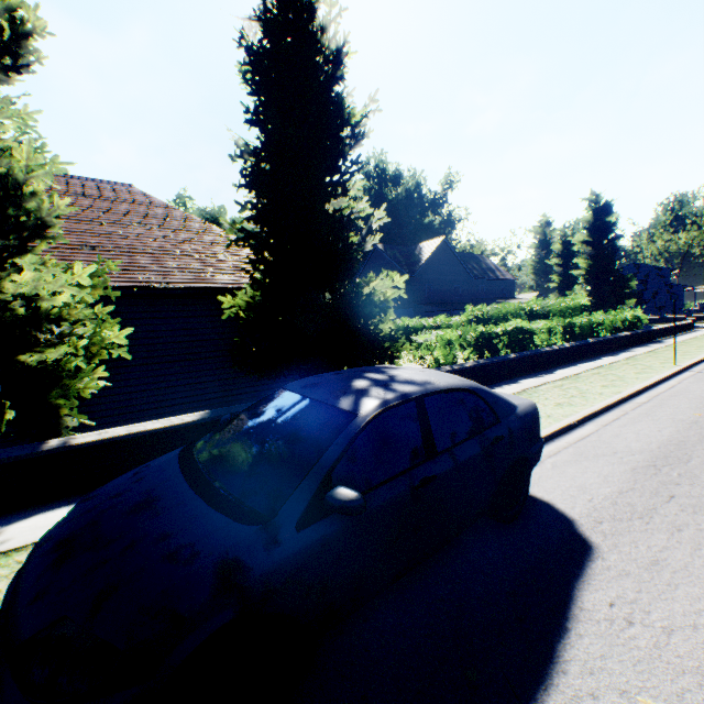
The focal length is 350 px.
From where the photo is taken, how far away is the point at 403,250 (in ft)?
138

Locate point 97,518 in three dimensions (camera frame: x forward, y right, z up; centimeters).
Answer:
(236, -171, -112)

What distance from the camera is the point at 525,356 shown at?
1228cm

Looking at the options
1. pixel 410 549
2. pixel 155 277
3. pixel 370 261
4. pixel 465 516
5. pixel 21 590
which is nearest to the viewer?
pixel 21 590

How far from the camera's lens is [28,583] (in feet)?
6.49

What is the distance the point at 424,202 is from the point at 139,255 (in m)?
53.2

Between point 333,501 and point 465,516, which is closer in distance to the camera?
point 333,501

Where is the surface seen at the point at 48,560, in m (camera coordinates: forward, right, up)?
(2.08, -1.79, -1.23)

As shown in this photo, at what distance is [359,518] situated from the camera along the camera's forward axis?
234 cm

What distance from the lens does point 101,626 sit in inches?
64.6

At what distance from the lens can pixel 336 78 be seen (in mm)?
8562

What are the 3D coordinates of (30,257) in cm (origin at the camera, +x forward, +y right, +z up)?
(481, -440, 128)

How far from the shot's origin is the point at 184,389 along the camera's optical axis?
9570 millimetres

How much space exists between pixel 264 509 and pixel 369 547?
0.77 metres

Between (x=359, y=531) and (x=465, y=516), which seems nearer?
(x=359, y=531)

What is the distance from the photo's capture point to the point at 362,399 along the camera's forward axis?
2900mm

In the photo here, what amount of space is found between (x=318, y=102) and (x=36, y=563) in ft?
27.5

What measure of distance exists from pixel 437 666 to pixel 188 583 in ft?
5.48

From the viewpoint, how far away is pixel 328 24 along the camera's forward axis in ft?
25.5

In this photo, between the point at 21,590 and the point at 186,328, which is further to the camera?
the point at 186,328

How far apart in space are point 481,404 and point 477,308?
2093 cm

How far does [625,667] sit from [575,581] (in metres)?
0.74

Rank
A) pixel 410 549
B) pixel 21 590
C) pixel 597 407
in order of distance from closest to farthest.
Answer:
pixel 21 590
pixel 410 549
pixel 597 407
